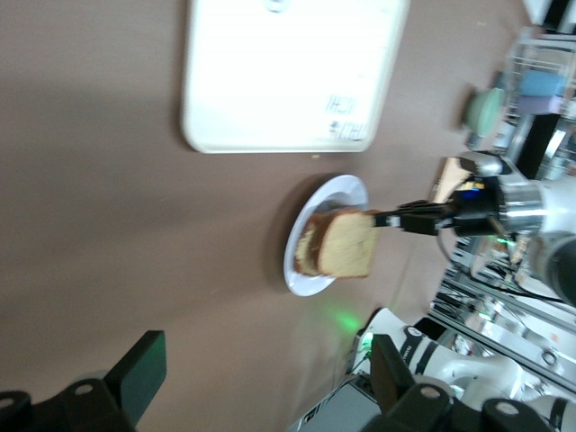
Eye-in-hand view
The approach depth from the fingertips to the slice at (345, 242) is about 38.7 centimetres.
To be aimed dead at the plate at (340, 191), I should move in my camera view up.
To line the gripper up with the plate at (340, 191), it needs to move 9.2 centimetres to the right.
To line up with the slice at (345, 242), the gripper must shift right.
